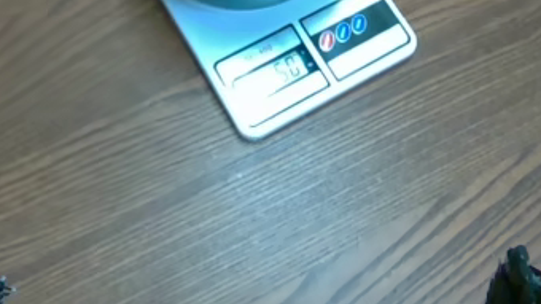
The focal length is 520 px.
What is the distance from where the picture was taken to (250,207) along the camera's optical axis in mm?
362

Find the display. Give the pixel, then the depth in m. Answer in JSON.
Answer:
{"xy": [282, 66], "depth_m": 0.375}

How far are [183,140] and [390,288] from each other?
173 mm

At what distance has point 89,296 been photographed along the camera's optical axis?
342 millimetres

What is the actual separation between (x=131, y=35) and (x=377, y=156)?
8.31 inches

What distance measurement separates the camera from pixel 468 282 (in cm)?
35.2

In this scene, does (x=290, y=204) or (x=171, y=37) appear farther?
(x=171, y=37)

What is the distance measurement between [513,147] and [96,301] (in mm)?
308

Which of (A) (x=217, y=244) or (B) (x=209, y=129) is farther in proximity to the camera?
(B) (x=209, y=129)

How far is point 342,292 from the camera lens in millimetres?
348

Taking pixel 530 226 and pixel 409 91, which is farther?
pixel 409 91

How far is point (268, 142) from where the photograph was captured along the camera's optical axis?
377 mm

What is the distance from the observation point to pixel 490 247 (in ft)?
1.18

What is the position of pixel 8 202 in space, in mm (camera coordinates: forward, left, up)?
(358, 183, -35)

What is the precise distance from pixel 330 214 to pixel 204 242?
3.45 inches

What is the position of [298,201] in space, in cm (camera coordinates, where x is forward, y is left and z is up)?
(36.5, -1.9, -3.3)

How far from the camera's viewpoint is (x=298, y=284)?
0.35 meters

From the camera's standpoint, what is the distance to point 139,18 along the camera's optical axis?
405mm
